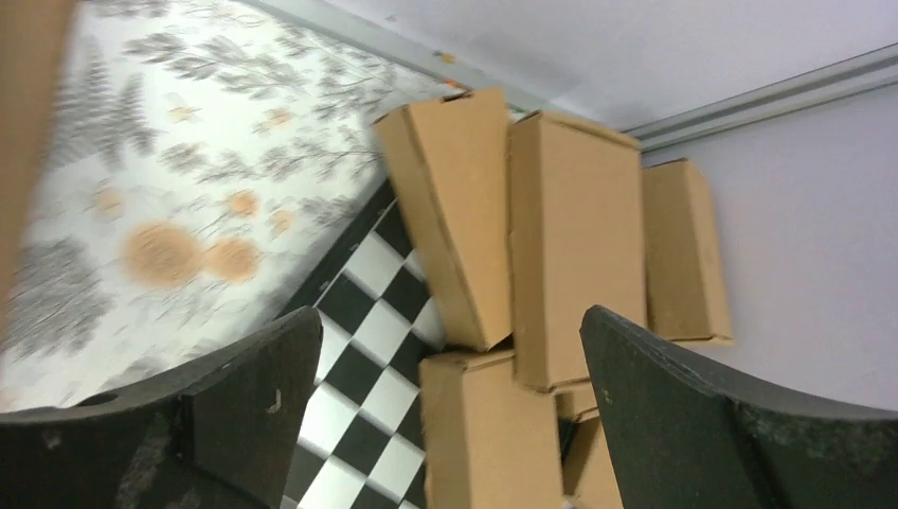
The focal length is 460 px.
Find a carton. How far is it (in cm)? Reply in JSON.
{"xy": [35, 34], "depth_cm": 23.6}
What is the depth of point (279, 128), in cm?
32.5
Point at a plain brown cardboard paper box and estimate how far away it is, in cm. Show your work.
Location: (578, 265)
Opposite edges: (573, 118), (581, 386)
Size in the image = √((581 - 573)² + (386 - 118)²) = 268 px
True size ≈ 20.2 cm
Depth = focal length · true size / size in the image = 460 · 20.2 / 268 = 34.7 cm
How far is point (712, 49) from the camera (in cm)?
40.7
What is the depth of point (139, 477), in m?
0.064
